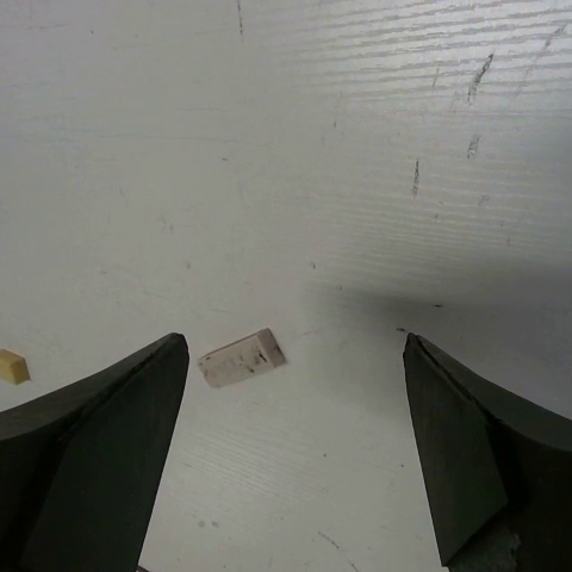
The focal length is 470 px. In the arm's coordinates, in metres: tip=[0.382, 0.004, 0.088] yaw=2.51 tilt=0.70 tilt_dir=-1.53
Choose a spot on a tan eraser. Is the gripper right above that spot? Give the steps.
Tan eraser: pixel (8, 366)
Going straight down, the gripper lands at: (379, 277)
Offset right in the picture ~ -0.323 m
Offset up in the picture ~ -0.131 m
Picture right, in the arm's axes = (cos(yaw), sin(yaw)) = (cos(2.51), sin(2.51)) = (-0.807, 0.590)
Picture up, in the arm's axes = (-sin(yaw), cos(yaw)) = (-0.590, -0.807)
Move = offset right * picture right + offset up * picture up = -0.323 * (-0.807, 0.590) + (-0.131) * (-0.590, -0.807) = (0.338, -0.085) m
Goal = tip + move = (0.382, 0.004) + (0.338, -0.085) = (0.720, -0.081) m
Length of the move = sqrt(0.338**2 + (-0.085)**2) = 0.349 m
Lined up (within 0.02 m)? 0.349 >= 0.02, so no
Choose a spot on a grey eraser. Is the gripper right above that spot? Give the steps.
Grey eraser: pixel (241, 358)
Going straight down, the gripper lands at: (379, 277)
Offset right in the picture ~ -0.074 m
Offset up in the picture ~ -0.057 m
Picture right, in the arm's axes = (cos(yaw), sin(yaw)) = (cos(2.51), sin(2.51)) = (-0.807, 0.590)
Picture up, in the arm's axes = (-sin(yaw), cos(yaw)) = (-0.590, -0.807)
Move = offset right * picture right + offset up * picture up = -0.074 * (-0.807, 0.590) + (-0.057) * (-0.590, -0.807) = (0.093, 0.002) m
Goal = tip + move = (0.382, 0.004) + (0.093, 0.002) = (0.475, 0.006) m
Length of the move = sqrt(0.093**2 + 0.002**2) = 0.093 m
Lined up (within 0.02 m)? 0.093 >= 0.02, so no
